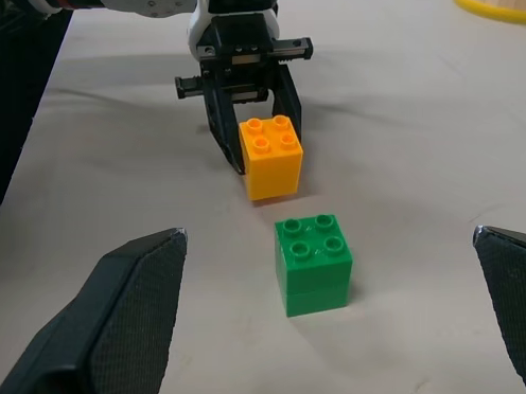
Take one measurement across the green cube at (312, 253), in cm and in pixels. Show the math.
Real size ~ 4.8 cm
Edges: (305, 217), (323, 311)
Size in pixels = sqrt((323 - 305)**2 + (311 - 217)**2) = 96 px
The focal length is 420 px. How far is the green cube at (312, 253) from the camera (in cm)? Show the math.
Depth = focal length * real size / size in pixels = 420 * 4.8 / 96 = 21.0 cm
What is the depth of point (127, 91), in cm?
36.3
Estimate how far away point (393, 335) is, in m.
0.204
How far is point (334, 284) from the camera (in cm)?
20.2
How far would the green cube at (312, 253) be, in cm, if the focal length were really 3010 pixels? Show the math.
Depth = focal length * real size / size in pixels = 3010 * 4.8 / 96 = 150.5 cm
